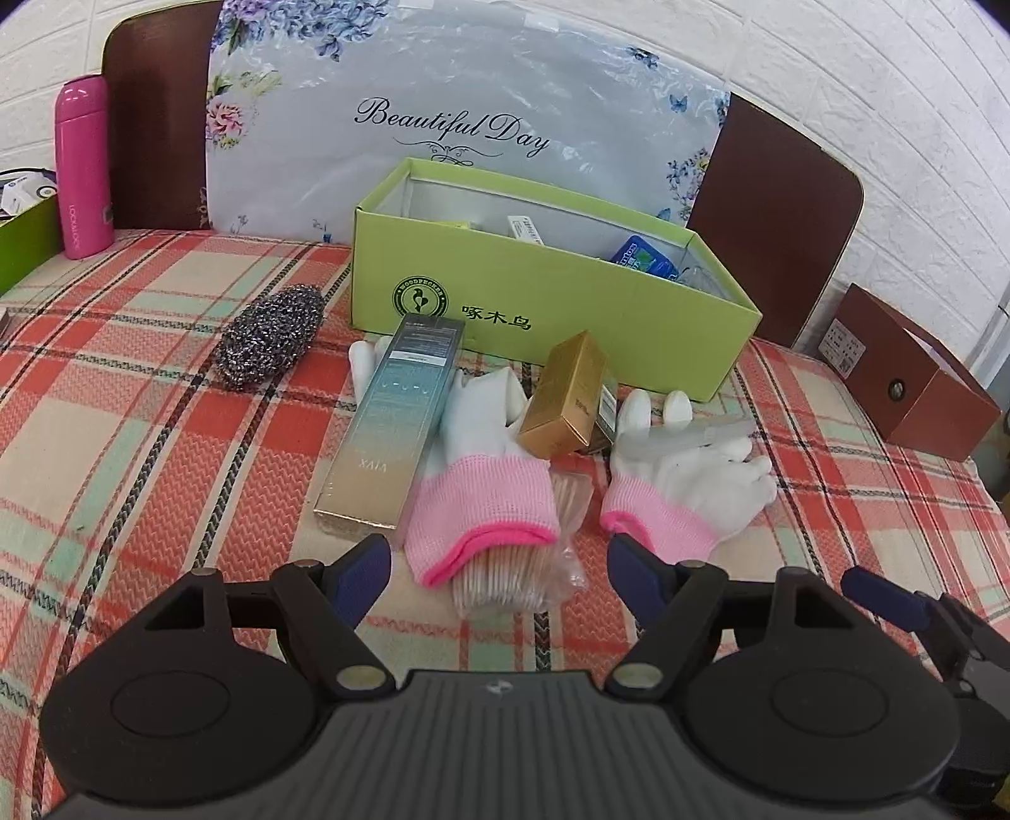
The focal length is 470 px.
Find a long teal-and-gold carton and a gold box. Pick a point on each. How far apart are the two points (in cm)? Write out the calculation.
Long teal-and-gold carton: pixel (398, 423), depth: about 22.3 cm
Gold box: pixel (565, 398), depth: about 24.0 cm
Difference in the image plane: about 8.4 cm
Depth difference = 24.0 - 22.3 = 1.7 cm
Distance = sqrt(difference in the image plane^2 + depth difference^2) = sqrt(8.4^2 + 1.7^2) = 8.6 cm
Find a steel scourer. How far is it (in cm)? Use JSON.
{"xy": [272, 335], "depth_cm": 23.9}
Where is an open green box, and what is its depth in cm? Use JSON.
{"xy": [556, 316], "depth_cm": 29.6}
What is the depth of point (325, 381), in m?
0.267
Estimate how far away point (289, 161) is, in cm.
35.8
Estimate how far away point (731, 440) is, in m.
0.305
